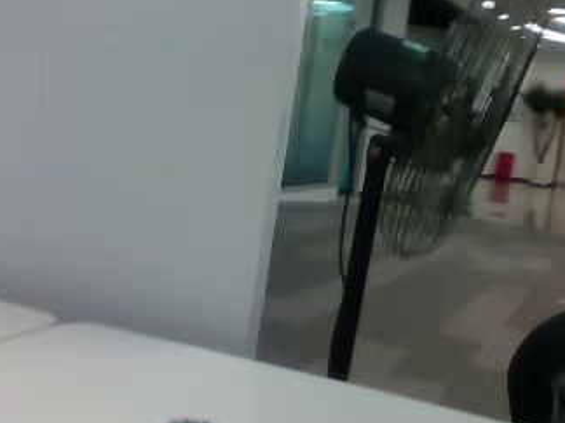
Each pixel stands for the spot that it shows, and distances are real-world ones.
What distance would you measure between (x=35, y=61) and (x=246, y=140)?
221mm

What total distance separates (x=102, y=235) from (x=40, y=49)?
18.4cm

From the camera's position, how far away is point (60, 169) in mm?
993

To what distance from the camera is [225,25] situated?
3.064 ft

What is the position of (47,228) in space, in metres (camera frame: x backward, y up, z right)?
(-1.001, -0.016, -0.219)

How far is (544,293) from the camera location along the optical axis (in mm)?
5724

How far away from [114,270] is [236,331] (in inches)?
5.07

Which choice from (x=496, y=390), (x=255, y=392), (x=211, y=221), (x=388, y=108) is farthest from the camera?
(x=496, y=390)

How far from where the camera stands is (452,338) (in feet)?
14.455

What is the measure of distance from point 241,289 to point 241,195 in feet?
0.274

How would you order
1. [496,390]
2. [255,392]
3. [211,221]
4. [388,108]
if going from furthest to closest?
[496,390], [388,108], [211,221], [255,392]

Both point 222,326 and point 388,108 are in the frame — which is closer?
point 222,326

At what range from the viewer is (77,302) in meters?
0.996

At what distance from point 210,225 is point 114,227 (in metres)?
0.094

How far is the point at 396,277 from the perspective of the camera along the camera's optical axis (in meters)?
5.457

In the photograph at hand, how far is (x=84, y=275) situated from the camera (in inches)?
39.07

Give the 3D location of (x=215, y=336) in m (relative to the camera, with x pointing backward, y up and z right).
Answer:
(-0.958, -0.112, -0.060)

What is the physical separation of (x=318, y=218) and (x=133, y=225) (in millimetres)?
4943

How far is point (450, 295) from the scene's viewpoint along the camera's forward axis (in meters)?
5.248

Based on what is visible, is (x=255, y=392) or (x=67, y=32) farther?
(x=67, y=32)

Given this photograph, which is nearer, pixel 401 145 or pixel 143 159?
pixel 143 159

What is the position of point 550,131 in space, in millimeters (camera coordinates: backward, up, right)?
(-6317, 479, 1594)

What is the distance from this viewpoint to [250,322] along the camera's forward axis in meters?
0.956
